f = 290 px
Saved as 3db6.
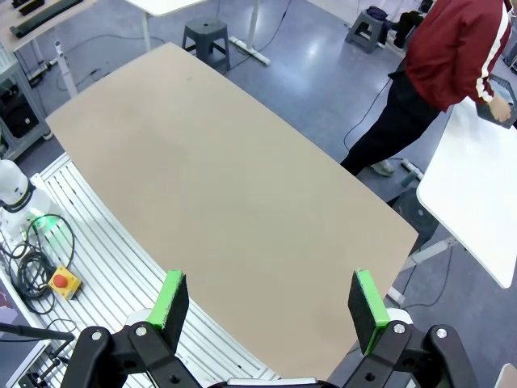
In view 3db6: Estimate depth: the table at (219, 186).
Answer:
807 millimetres.
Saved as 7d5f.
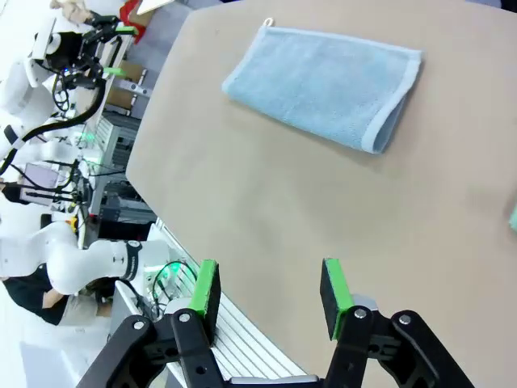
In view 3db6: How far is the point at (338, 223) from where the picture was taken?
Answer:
I'd say 814 millimetres.
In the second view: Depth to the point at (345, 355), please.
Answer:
I'd estimate 79 millimetres.
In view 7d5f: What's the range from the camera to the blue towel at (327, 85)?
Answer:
Its depth is about 426 millimetres.
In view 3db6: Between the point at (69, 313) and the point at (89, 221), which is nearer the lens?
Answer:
Pretty sure it's the point at (69, 313).
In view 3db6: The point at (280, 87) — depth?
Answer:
Depth: 2294 millimetres.
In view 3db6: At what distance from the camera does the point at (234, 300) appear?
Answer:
The point at (234, 300) sits about 680 millimetres away.
